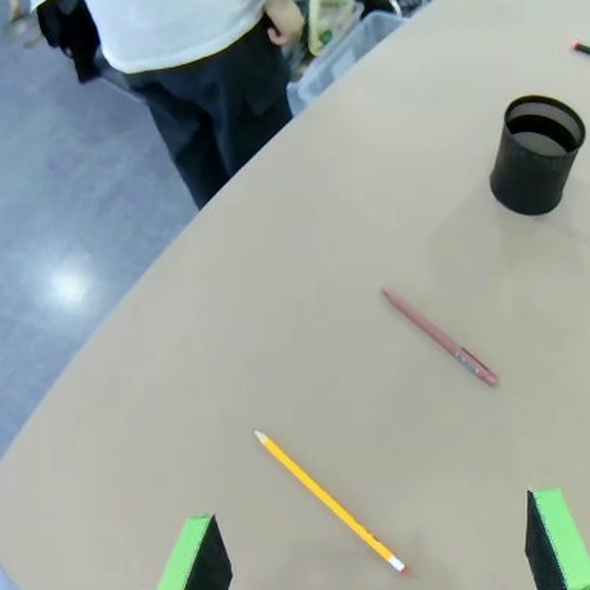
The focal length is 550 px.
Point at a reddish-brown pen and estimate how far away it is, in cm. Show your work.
Location: (442, 334)
Edges: (384, 290), (497, 384)
Apparent size = √((497 − 384)² + (384 − 290)²) = 147 px
Actual size ≈ 14.1 cm
Depth = focal length × actual size / apparent size = 550 × 14.1 / 147 = 52.8 cm
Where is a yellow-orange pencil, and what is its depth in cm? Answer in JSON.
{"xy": [330, 501], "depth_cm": 47.0}
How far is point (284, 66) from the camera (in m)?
0.96
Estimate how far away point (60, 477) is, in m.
0.49
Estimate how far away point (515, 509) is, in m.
0.47
